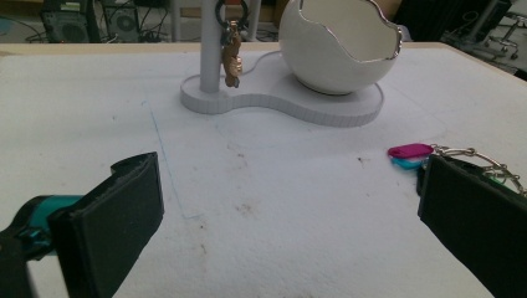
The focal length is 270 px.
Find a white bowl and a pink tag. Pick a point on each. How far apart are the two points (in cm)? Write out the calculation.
White bowl: pixel (337, 63), depth ≈ 26.6 cm
Pink tag: pixel (412, 150), depth ≈ 27.1 cm
Offset in the image plane ≈ 11.5 cm
Depth offset = 27.1 − 26.6 = 0.5 cm
Total distance = √(offset in the image plane² + depth offset²) = √(11.5² + 0.5²) = 11.5 cm
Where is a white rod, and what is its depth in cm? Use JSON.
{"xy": [211, 27], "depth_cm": 23.4}
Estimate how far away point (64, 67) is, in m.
0.29
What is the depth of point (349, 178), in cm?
23.9
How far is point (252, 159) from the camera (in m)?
0.23
